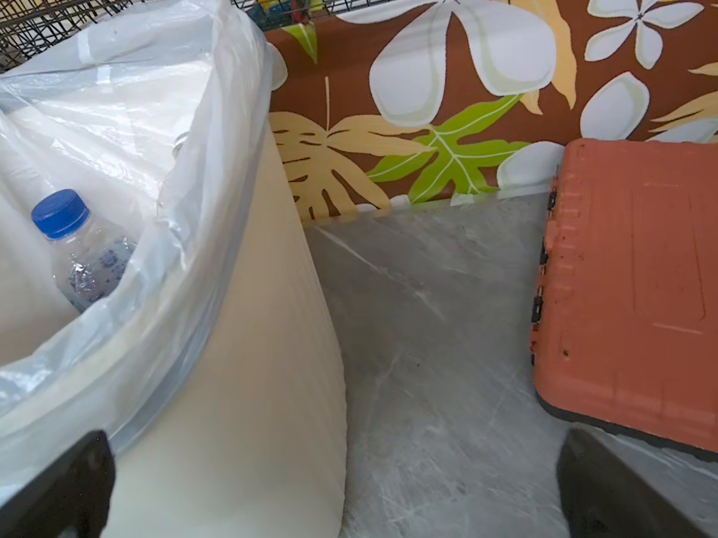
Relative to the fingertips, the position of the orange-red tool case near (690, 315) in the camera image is higher.
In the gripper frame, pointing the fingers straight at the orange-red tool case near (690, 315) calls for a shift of 25.2 centimeters to the right and 11.5 centimeters down.
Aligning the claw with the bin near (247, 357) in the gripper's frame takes 3.6 centimeters to the left and 5.1 centimeters down.
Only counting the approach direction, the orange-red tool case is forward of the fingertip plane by 18.4 centimeters.
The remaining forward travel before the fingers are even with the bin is 7.9 centimeters.
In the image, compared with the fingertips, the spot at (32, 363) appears higher.
